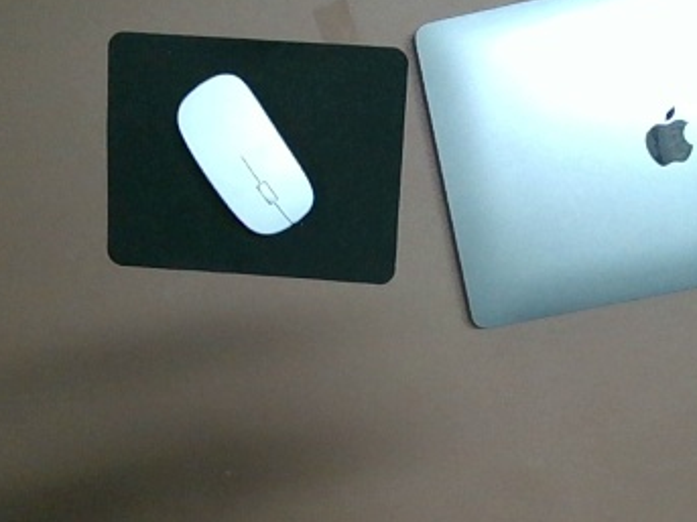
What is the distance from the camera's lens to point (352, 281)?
562 mm

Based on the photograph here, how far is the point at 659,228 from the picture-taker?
52.5 cm

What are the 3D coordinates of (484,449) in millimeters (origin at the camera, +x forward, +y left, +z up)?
(568, -100, -139)

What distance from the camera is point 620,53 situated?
512 mm

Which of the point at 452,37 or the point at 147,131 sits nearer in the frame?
the point at 452,37

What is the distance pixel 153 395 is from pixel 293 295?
5.17 inches

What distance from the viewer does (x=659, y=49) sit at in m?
0.51

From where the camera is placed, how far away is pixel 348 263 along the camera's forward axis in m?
0.56

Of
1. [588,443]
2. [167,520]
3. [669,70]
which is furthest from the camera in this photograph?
[167,520]

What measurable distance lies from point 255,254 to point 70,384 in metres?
0.17

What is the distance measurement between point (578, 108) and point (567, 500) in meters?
0.28

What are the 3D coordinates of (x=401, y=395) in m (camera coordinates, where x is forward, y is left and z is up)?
(0.569, -0.039, -0.098)

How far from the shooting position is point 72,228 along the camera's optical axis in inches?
22.87

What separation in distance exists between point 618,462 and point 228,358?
29.5cm

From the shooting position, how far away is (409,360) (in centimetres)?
56.5

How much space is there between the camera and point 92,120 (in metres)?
0.57

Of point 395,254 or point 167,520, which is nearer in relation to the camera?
point 395,254

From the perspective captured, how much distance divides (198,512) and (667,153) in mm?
430

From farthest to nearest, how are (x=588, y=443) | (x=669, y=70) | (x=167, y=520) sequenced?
(x=167, y=520) → (x=588, y=443) → (x=669, y=70)

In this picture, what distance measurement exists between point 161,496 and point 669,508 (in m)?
0.38

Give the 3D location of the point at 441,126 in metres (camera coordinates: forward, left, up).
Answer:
(0.532, -0.064, 0.090)

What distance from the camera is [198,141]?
540 millimetres

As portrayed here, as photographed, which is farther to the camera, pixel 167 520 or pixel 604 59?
pixel 167 520
